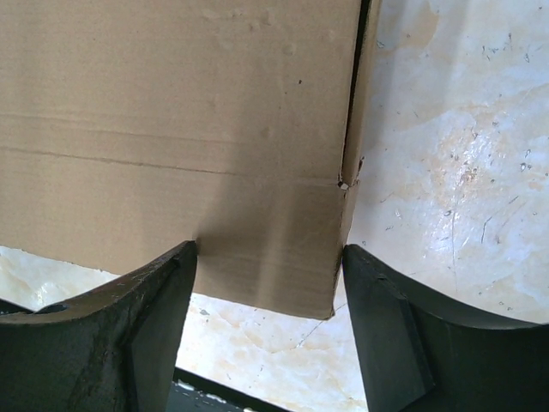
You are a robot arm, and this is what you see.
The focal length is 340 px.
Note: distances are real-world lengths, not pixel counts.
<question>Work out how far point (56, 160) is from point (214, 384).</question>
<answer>214 millimetres</answer>
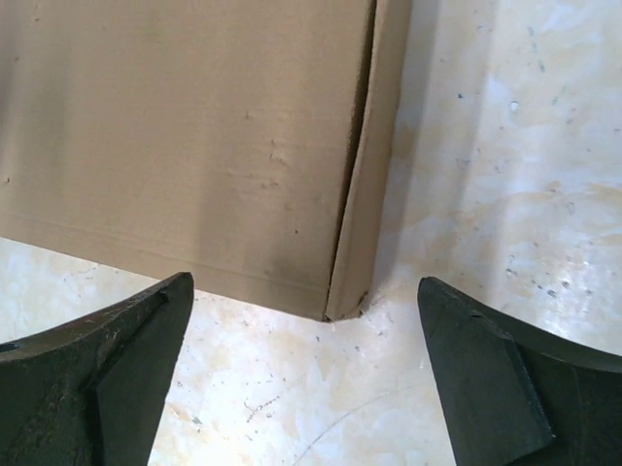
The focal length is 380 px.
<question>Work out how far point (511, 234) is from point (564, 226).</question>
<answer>23 millimetres</answer>
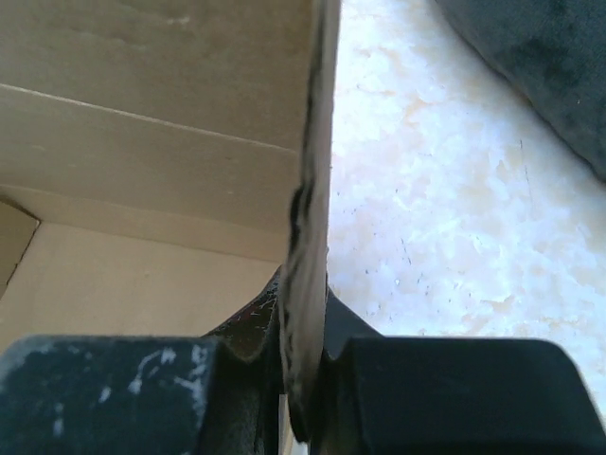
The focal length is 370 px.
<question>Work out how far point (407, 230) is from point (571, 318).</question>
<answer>148 millimetres</answer>
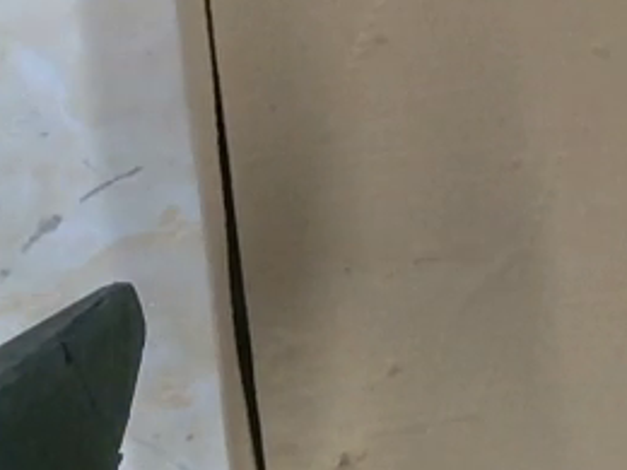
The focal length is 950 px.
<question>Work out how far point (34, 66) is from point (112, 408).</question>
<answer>161 millimetres</answer>
